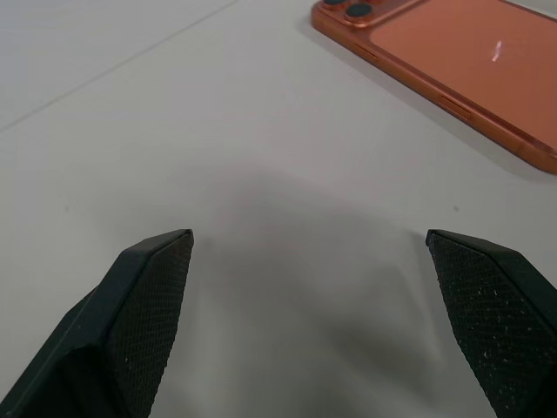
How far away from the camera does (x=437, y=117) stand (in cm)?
14.4

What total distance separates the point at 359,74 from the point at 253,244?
104 millimetres

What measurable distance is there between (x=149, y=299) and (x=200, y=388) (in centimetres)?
3.7

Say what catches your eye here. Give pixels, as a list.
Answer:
- phone [460,60]

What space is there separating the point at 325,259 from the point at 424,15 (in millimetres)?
146

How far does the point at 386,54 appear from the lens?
6.37 inches

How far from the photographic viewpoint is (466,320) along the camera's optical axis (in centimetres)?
8.0

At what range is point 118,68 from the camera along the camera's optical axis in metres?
0.193

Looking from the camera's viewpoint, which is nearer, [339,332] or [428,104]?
[339,332]

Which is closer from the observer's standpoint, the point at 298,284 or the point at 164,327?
the point at 164,327

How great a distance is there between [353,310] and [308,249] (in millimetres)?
24

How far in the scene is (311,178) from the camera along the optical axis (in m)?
0.131

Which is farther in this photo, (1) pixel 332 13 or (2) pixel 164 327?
(1) pixel 332 13

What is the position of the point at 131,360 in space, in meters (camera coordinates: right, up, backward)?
(-0.027, -0.027, -0.062)

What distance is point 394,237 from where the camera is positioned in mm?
114

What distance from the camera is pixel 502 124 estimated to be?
130 millimetres

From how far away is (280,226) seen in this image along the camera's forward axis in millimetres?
120

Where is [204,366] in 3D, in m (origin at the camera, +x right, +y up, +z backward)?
(-0.021, -0.043, -0.094)
